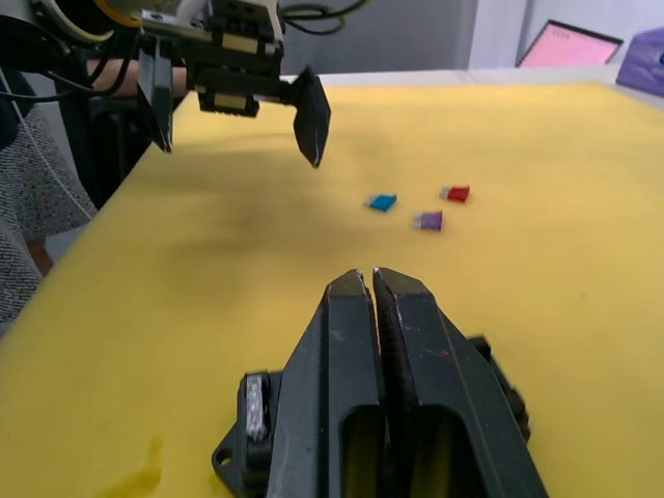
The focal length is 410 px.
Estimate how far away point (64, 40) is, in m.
0.315
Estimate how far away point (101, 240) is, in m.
0.256
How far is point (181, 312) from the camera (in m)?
0.202
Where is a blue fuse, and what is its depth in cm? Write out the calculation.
Position in the image: (381, 202)
Endpoints: (366, 203), (393, 203)
Apparent span = 393 - 366 = 27 px
Real span: about 1.8 cm
Distance from the camera = focal length * real span / apparent span = 410 * 1.8 / 27 = 27.3 cm
